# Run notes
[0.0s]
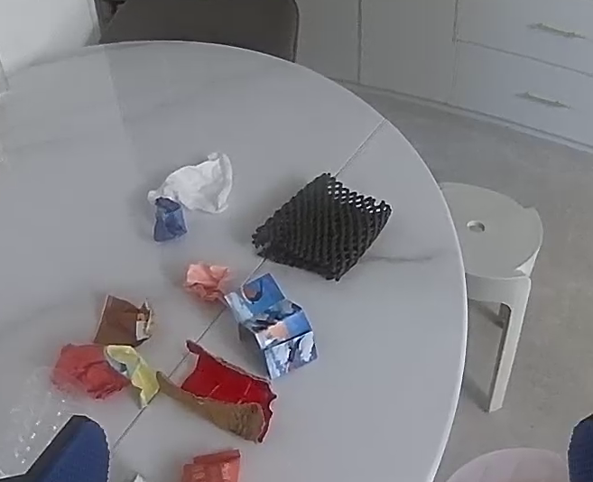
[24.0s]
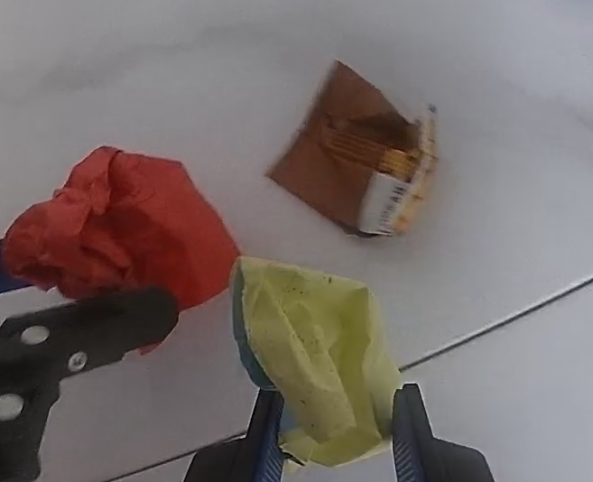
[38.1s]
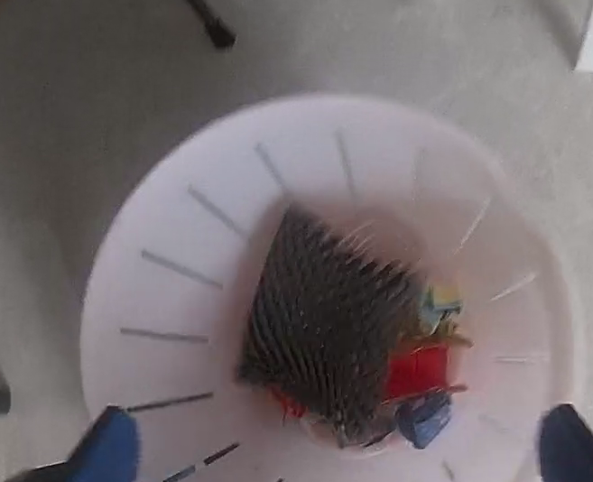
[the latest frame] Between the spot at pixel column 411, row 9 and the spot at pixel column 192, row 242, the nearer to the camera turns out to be the spot at pixel column 192, row 242.
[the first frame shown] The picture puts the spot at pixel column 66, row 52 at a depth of 1.129 meters.
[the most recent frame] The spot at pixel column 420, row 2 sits 0.852 meters from the camera.
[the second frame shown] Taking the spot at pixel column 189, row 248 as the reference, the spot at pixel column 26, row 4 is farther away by 0.210 meters.
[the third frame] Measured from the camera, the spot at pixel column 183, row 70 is 0.925 meters away.
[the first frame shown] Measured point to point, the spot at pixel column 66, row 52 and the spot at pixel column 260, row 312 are 0.934 meters apart.
